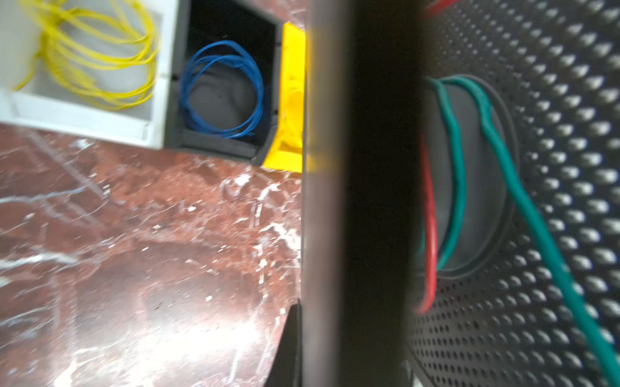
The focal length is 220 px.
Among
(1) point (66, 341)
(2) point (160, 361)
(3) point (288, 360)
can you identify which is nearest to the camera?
(3) point (288, 360)

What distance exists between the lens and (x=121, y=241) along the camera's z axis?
246mm

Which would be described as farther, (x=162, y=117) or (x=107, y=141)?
(x=107, y=141)

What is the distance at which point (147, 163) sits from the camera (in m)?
0.264

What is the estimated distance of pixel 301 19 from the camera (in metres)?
0.413

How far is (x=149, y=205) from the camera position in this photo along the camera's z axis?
0.262 metres

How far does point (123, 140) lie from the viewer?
22.7 centimetres

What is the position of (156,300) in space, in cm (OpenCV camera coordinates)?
(-18.3, 12.1, 26.0)

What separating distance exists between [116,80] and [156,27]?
7.3 centimetres

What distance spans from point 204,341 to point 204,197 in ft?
0.584

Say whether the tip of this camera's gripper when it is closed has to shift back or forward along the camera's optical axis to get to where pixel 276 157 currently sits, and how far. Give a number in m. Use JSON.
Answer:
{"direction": "forward", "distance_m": 0.218}

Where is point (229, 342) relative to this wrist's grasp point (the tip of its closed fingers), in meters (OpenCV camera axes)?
(-0.110, 0.144, 0.208)

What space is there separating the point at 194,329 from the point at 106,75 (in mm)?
302

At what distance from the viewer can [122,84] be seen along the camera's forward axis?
0.823 feet

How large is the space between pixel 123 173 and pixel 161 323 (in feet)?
0.569

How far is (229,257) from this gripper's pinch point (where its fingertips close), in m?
0.246

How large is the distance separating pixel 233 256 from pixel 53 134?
0.227 meters

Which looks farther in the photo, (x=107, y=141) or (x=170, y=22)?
(x=107, y=141)

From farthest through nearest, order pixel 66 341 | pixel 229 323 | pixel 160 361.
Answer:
pixel 229 323 → pixel 160 361 → pixel 66 341

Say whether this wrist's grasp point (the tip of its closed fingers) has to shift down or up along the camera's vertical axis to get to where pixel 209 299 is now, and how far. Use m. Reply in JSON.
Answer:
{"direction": "down", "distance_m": 0.083}

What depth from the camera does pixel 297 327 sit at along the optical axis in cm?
7.6

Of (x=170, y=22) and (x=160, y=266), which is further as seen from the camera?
(x=160, y=266)

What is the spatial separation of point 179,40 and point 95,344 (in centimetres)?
30.9

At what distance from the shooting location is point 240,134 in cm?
29.9

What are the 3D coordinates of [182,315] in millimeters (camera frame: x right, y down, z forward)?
(-159, 144, 274)

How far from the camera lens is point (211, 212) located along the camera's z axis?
0.985 ft

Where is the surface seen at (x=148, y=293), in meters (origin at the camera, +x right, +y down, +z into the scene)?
(-0.189, 0.112, 0.256)
